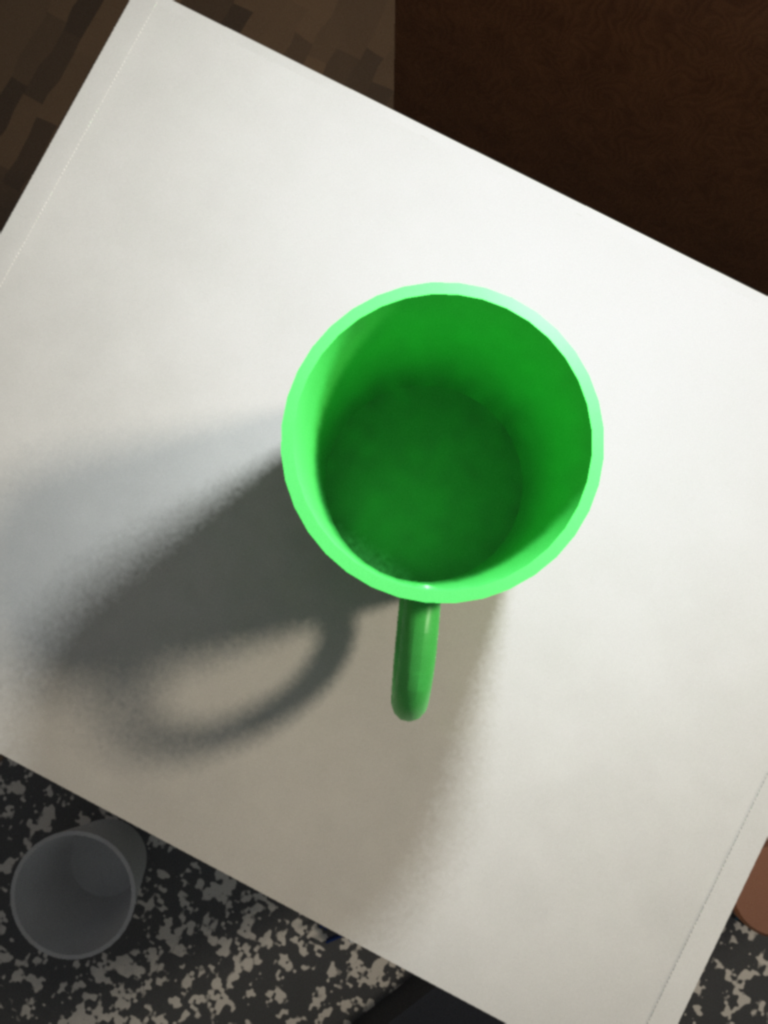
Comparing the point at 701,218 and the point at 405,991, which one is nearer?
the point at 405,991

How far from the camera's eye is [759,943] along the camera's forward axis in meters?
0.68

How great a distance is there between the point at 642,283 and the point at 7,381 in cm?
24.2

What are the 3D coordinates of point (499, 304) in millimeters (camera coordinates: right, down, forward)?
(28, -51, 212)

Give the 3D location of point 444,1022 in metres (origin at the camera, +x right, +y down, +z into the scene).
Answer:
(0.047, 0.398, 0.674)

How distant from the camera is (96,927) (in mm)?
638

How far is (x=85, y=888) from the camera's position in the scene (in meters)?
0.68

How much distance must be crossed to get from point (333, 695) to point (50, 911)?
45.4 centimetres

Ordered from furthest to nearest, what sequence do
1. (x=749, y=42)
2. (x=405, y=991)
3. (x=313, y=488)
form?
(x=405, y=991) > (x=749, y=42) > (x=313, y=488)

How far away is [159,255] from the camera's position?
328 mm

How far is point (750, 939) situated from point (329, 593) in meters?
0.56

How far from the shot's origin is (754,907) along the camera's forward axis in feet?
1.76

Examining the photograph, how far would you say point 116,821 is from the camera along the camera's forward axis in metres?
0.68

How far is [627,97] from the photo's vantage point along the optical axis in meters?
0.67

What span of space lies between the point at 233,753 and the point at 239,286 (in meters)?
0.17

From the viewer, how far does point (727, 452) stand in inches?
12.71

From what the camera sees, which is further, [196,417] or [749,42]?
[749,42]

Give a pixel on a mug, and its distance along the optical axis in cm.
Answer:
(441, 454), 31.9 cm
